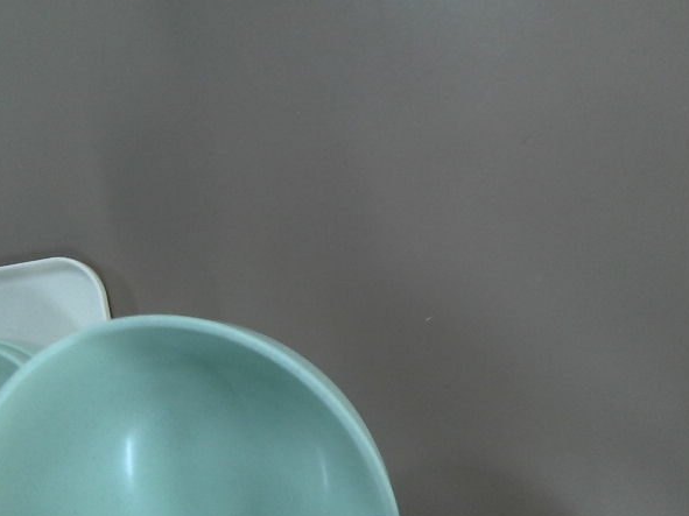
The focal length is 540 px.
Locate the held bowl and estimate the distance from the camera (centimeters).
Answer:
[185,447], 20.7 centimeters

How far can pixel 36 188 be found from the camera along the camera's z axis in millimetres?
415

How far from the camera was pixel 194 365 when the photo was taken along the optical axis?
205mm

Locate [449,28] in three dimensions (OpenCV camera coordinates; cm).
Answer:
(7.1, -15.5, 36.2)

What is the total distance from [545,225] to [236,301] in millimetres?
224

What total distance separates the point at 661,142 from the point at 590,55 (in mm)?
73

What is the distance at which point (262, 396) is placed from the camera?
209 mm

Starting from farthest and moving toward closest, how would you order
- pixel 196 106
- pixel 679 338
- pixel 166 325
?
pixel 196 106 → pixel 679 338 → pixel 166 325

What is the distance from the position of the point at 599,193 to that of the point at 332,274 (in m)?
0.188

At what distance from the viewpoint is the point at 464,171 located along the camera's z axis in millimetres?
367

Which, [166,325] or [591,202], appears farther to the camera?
[591,202]

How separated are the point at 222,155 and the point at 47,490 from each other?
25.5cm

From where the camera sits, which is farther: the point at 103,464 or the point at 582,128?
the point at 582,128

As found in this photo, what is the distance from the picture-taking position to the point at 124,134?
402 millimetres

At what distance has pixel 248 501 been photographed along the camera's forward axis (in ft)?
0.680

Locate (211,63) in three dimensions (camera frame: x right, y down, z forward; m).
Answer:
(-0.095, -0.140, 0.388)

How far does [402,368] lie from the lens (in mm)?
382

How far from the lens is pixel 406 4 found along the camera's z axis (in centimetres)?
36.5
